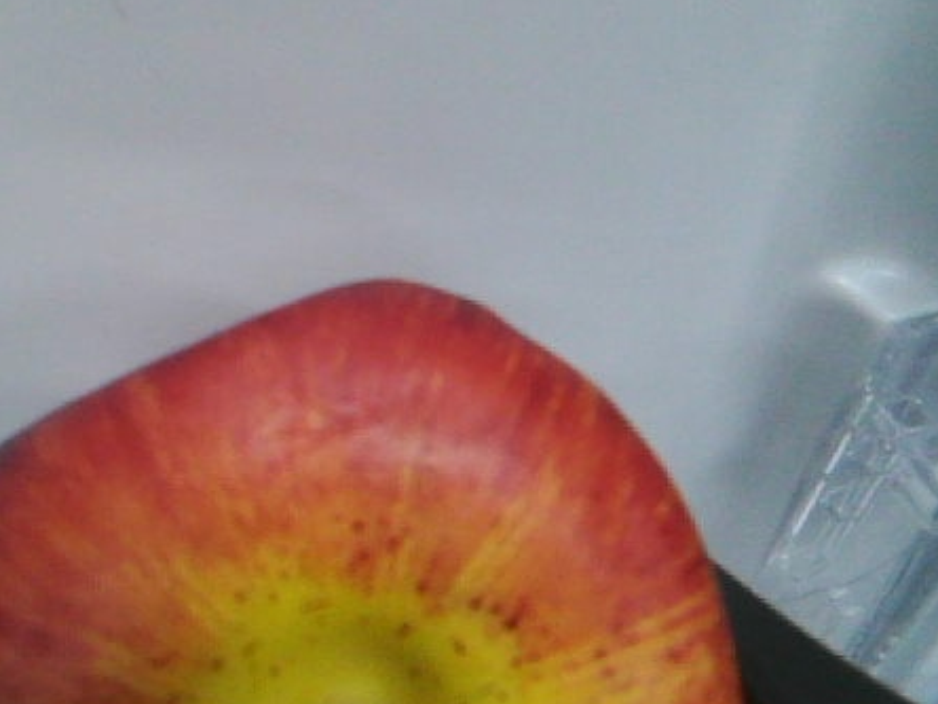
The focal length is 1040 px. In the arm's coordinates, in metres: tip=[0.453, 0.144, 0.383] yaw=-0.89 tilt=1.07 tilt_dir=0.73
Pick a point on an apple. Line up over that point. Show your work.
Apple: pixel (336, 588)
Spot straight below the gripper: (340, 585)
Gap right in the picture ≈ 0.002 m
Gap up in the picture ≈ -0.020 m
Picture right, in the arm's axes = (cos(yaw), sin(yaw)) = (cos(-0.89), sin(-0.89)) = (0.629, -0.777)
Picture up, in the arm's axes = (-sin(yaw), cos(yaw)) = (0.777, 0.629)
Move = gap right × picture right + gap up × picture up = 0.002 × (0.629, -0.777) + (-0.020) × (0.777, 0.629) = (-0.014, -0.014) m
Target = tip + move = (0.453, 0.144) + (-0.014, -0.014) = (0.439, 0.130) m
Distance to move = √((-0.014)² + (-0.014)²) = 0.01980 m
Lined up already (within 0.02 m)? 0.01980 < 0.02, so yes
